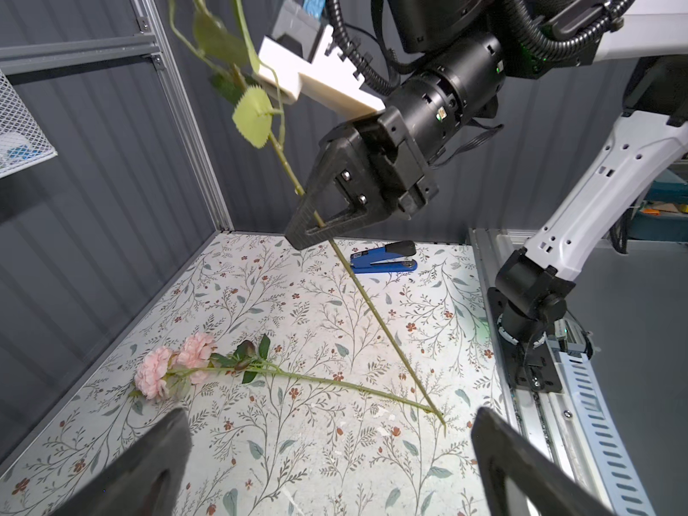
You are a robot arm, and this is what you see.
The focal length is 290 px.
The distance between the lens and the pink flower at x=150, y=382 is 0.433 m.
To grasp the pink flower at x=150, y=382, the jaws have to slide left.
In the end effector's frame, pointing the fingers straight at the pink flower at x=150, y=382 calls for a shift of 0.268 m to the left and 0.264 m down.
